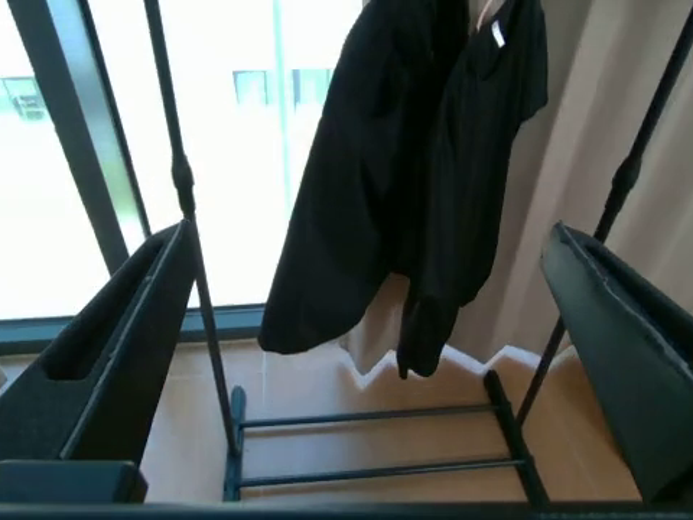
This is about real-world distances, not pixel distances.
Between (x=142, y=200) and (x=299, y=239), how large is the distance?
2.960 feet

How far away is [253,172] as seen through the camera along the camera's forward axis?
126.5 centimetres

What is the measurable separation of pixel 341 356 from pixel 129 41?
1046mm

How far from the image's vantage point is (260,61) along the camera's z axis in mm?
1045

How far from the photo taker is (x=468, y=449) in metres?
1.278

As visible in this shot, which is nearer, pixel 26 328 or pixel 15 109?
pixel 15 109

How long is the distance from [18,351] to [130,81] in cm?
103.8

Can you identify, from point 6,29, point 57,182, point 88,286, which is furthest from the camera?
point 88,286

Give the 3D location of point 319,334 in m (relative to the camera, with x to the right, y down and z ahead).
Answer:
(-0.038, 0.103, 0.656)

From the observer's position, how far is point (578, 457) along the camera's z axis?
4.201ft

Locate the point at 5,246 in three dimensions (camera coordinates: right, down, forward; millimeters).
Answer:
(-958, -39, 1294)

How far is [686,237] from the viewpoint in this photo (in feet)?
4.051

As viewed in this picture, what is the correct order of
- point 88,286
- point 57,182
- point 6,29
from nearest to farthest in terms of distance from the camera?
1. point 6,29
2. point 57,182
3. point 88,286

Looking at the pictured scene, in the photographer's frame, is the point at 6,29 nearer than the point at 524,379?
Yes

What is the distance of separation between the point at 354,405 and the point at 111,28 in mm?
1118

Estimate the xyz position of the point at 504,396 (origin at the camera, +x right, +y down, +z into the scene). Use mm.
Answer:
(461, 400, 1388)

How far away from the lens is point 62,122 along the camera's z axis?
91.3 cm

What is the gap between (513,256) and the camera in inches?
46.54

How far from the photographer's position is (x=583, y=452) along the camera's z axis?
1.289 meters

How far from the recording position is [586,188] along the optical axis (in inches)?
44.65

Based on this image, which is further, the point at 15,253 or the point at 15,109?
the point at 15,253

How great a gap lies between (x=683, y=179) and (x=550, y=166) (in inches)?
15.03

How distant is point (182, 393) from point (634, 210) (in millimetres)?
1352
